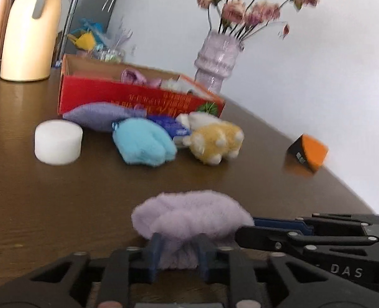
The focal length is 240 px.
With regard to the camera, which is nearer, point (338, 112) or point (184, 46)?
point (338, 112)

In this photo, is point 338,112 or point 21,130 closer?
point 21,130

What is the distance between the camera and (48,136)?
9.14 inches

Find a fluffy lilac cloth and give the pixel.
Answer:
(191, 215)

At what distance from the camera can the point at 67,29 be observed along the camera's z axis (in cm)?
243.5

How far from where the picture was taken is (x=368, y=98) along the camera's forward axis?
1.785ft

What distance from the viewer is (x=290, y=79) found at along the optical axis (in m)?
0.771

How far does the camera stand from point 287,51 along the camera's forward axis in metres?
0.770

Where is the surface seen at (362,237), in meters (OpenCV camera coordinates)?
(0.122, 0.054, 0.125)

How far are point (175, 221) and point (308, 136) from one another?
593 millimetres

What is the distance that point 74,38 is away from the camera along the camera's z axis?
7.761 ft

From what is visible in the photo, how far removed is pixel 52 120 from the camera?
330mm

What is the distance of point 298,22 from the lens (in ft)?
2.355

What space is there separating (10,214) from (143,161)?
0.173 metres

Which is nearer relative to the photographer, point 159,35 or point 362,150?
point 362,150

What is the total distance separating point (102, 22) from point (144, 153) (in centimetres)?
310.9

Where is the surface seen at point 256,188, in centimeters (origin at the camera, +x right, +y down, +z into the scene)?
(10.5, 5.3, 35.8)

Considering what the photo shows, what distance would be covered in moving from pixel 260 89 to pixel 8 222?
907 mm
